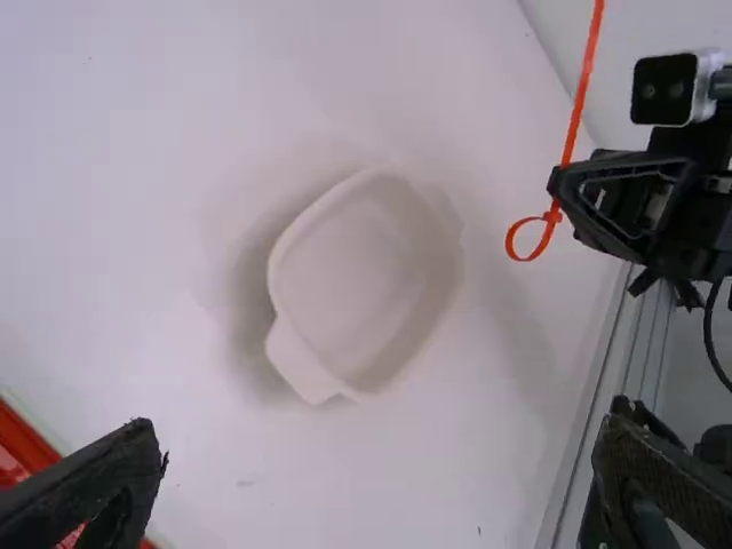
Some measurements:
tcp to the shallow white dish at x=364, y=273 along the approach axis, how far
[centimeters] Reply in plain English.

The approach-axis offset between the TCP and the shallow white dish at x=364, y=273 is 27.8 centimeters.

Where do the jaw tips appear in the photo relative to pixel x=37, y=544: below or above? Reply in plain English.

In the photo, the jaw tips are above pixel x=37, y=544.

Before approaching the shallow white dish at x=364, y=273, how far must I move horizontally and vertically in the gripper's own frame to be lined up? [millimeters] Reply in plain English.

Aligning the claw with the shallow white dish at x=364, y=273 in the gripper's own frame takes 10 millimeters to the left and 93 millimeters down.

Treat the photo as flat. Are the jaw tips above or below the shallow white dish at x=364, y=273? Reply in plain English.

The jaw tips appear below the shallow white dish at x=364, y=273 in the photo.

